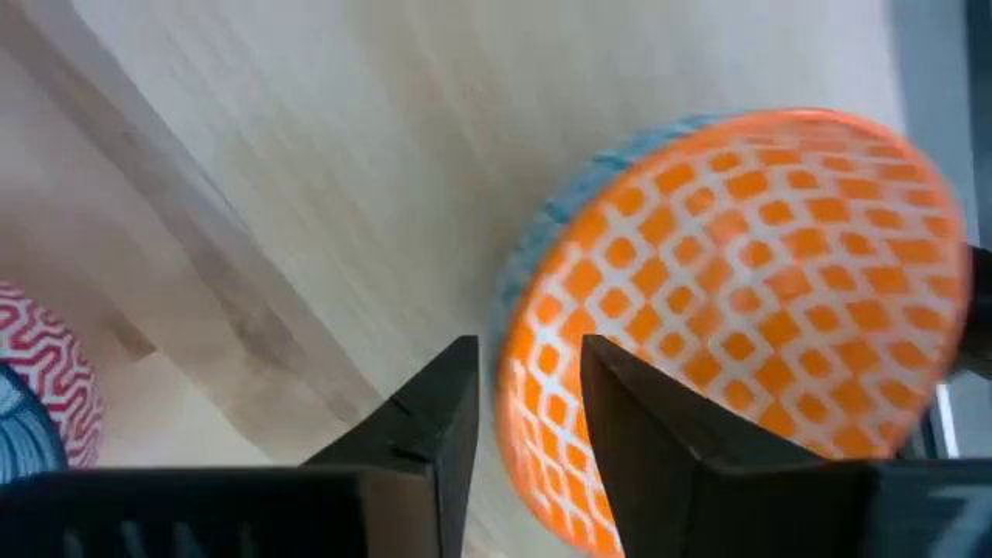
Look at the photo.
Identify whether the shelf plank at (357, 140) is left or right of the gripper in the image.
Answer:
left
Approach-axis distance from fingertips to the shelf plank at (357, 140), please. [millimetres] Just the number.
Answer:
55
